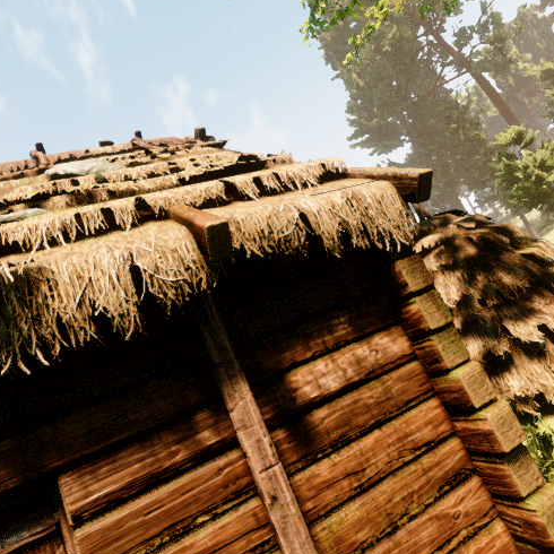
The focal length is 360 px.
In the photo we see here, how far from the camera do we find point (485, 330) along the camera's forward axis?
4922 millimetres

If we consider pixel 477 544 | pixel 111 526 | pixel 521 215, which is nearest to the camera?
pixel 111 526

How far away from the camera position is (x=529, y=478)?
9.94ft

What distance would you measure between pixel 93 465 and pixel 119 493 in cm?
26

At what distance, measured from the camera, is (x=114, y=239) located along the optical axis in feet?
9.47

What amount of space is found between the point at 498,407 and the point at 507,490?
668 mm

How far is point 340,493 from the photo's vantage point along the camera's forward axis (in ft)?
9.21

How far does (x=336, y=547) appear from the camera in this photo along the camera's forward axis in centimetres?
265

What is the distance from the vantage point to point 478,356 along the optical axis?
4.86 m

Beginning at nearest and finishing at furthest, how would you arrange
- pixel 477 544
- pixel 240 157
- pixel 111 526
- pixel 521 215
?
pixel 111 526 < pixel 477 544 < pixel 240 157 < pixel 521 215

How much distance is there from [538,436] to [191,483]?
3.83 meters

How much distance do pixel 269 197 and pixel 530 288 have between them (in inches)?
147

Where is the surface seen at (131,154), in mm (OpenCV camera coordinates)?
(-2624, -2187, 6461)

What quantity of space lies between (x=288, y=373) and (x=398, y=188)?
2087mm

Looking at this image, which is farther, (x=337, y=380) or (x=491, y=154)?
(x=491, y=154)

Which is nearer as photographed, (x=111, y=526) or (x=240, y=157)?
(x=111, y=526)

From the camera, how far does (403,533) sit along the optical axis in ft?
9.36

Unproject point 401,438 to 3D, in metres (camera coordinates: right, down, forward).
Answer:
(1.08, 1.41, 3.15)

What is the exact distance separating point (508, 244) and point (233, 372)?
15.0 ft

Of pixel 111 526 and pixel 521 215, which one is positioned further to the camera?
pixel 521 215

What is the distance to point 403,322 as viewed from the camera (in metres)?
3.56

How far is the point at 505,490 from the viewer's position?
304cm

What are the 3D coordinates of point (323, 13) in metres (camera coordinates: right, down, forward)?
(1.04, -6.05, 8.77)
